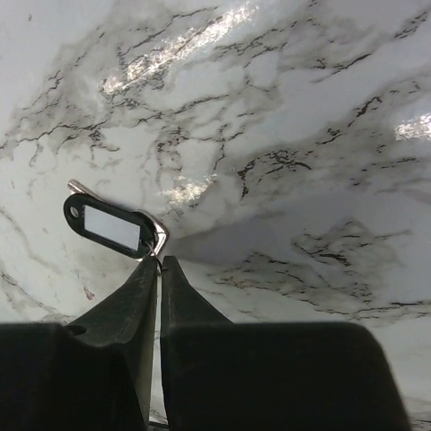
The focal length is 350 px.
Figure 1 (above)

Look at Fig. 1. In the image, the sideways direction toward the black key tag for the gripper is left.
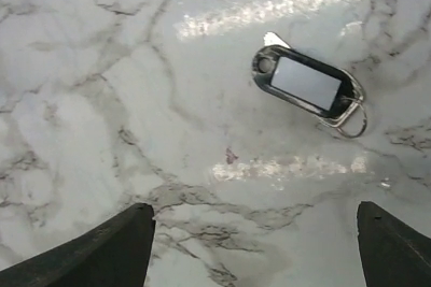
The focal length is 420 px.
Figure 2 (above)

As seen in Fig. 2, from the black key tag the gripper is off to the left.
